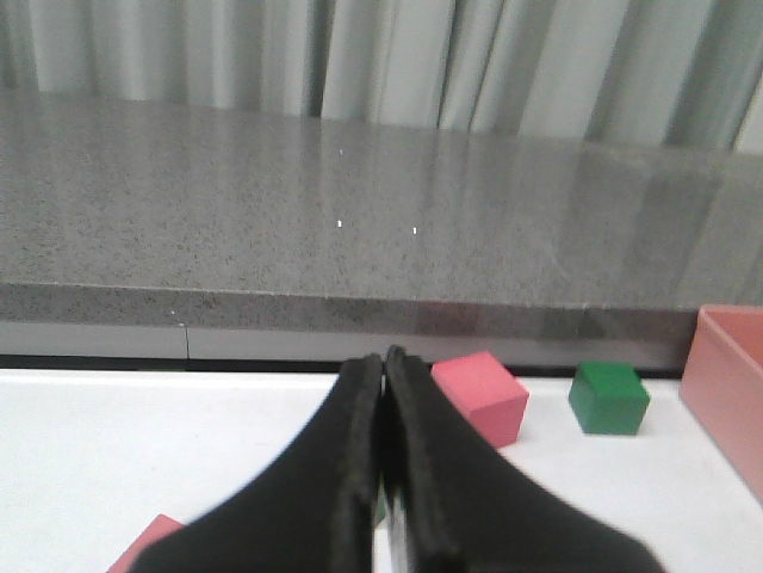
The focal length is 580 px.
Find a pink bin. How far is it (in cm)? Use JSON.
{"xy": [721, 384], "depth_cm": 52.9}
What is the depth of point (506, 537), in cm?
6.1
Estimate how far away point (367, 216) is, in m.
0.696
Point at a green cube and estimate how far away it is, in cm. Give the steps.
Pixel: (608, 394)
Endpoints: (569, 397), (649, 399)
Apparent span = sqrt((649 - 569)^2 + (399 - 397)^2) = 80 px
Physical span: about 7.2 cm
Depth = focal length * physical span / apparent span = 580 * 7.2 / 80 = 52.2 cm
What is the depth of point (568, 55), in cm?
108.9
